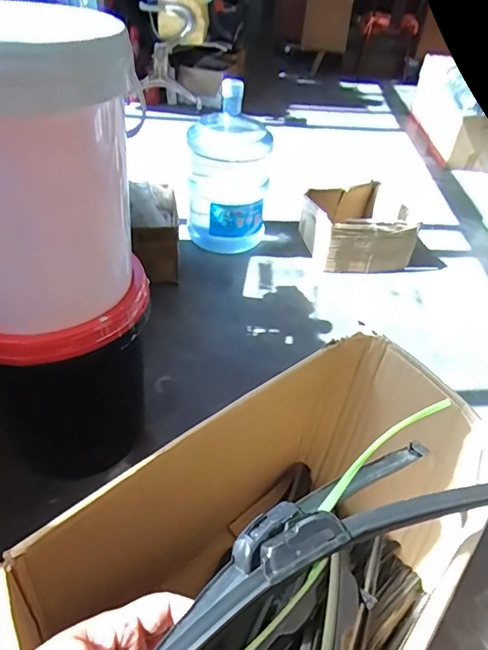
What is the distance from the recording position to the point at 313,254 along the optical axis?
56.67 inches

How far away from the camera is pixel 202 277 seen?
136.7cm

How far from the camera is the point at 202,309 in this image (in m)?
1.229

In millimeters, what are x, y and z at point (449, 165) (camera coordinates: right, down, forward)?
(996, -777, 2225)

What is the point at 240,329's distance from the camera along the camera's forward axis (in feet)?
3.907

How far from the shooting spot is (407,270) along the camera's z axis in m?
1.423

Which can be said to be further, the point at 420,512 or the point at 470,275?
the point at 470,275

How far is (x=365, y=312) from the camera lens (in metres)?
1.341

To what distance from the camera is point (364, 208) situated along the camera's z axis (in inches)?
64.46

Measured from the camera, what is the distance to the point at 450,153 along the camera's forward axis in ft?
7.285

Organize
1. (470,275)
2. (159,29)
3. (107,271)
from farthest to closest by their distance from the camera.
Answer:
(159,29) > (470,275) > (107,271)

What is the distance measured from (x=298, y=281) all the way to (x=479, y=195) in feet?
3.486

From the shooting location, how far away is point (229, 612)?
0.922 ft

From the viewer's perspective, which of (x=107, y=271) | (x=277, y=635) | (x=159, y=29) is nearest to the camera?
(x=277, y=635)

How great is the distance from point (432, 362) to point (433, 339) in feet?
0.226

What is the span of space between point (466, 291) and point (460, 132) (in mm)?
1181

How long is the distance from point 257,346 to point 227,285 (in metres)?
0.277

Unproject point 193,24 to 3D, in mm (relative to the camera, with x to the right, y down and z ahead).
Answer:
(-271, -1623, 2469)

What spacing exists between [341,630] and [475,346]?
3.071 feet

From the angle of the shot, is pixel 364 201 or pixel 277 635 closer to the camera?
pixel 277 635

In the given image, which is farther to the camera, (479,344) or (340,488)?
(479,344)

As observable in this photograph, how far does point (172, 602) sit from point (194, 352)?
31.70 inches

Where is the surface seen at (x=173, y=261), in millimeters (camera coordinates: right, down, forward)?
(-192, -173, 1252)
